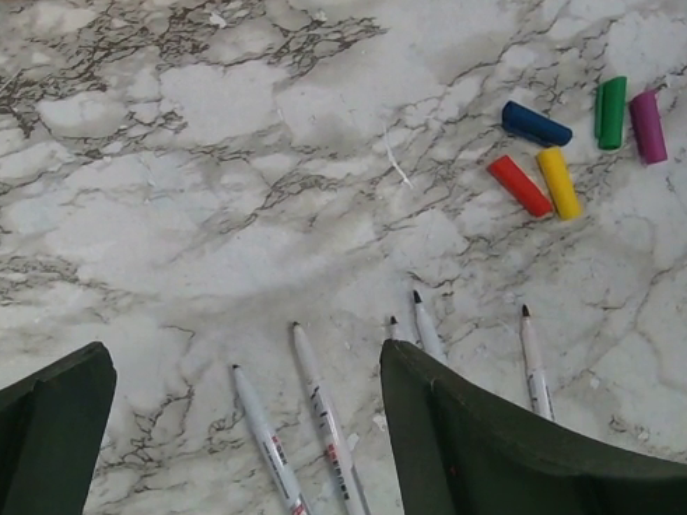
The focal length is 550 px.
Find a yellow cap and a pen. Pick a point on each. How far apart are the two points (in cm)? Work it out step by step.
Yellow cap: at (551, 161), depth: about 30.5 cm
Pen: at (337, 448), depth: about 27.3 cm
Gap in the image plane: about 19.5 cm
Depth gap = 30.5 - 27.3 = 3.2 cm
Distance = sqrt(gap in the image plane^2 + depth gap^2) = sqrt(19.5^2 + 3.2^2) = 19.8 cm
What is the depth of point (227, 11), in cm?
27.9
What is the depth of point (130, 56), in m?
0.268
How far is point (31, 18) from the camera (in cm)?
25.9
